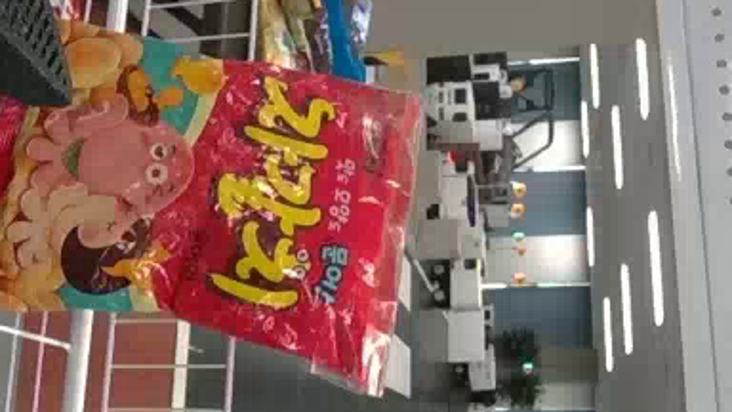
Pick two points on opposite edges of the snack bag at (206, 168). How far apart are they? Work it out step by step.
Actual size ≈ 13.6 cm
Opposite edges: (174, 313), (230, 62)
Size in the image = √((230 - 174)² + (313 - 62)²) = 257 px
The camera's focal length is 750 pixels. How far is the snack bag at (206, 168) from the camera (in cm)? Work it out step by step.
Depth = focal length × actual size / size in the image = 750 × 13.6 / 257 = 39.7 cm
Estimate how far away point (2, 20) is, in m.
0.120
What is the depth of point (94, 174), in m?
0.366
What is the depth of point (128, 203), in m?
0.366
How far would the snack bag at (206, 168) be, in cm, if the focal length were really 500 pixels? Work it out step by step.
Depth = focal length × actual size / size in the image = 500 × 13.6 / 257 = 26.5 cm
